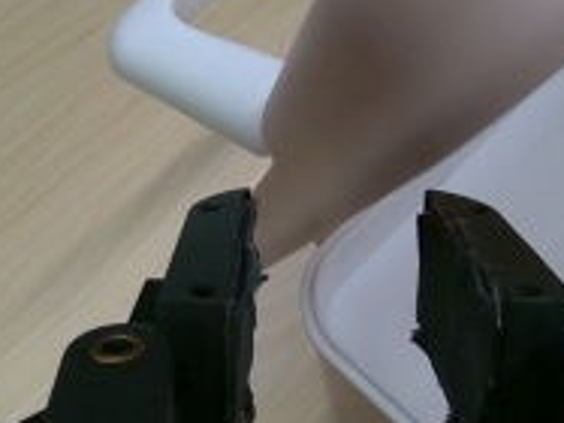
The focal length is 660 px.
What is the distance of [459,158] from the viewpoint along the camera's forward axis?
0.241 metres

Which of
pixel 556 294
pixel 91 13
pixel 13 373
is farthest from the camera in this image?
pixel 91 13

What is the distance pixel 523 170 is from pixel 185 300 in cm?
19.2

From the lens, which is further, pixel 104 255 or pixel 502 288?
pixel 104 255

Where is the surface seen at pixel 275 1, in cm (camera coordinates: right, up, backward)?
(-0.4, 13.8, -43.2)

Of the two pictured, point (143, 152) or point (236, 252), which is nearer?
point (236, 252)

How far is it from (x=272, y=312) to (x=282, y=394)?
41 mm

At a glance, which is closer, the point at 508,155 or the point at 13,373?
the point at 508,155

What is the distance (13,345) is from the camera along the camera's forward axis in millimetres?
336

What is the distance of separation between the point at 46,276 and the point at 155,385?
31.1cm

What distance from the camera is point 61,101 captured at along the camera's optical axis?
0.409 m

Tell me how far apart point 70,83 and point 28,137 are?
0.045 metres

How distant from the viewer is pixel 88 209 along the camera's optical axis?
0.370m

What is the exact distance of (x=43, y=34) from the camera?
0.438 metres

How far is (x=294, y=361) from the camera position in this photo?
319 millimetres

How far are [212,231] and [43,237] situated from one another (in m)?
0.300

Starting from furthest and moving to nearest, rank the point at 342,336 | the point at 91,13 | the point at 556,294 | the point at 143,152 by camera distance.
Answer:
the point at 91,13, the point at 143,152, the point at 342,336, the point at 556,294

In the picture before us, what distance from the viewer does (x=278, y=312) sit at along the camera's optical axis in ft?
1.085

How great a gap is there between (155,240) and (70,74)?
13.8cm

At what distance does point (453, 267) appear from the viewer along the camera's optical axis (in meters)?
0.088

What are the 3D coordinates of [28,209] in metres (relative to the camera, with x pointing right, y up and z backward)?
(-0.145, 0.001, -0.374)

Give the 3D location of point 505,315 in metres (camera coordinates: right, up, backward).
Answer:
(0.025, -0.012, -0.074)

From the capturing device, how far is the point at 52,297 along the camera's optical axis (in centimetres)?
34.7
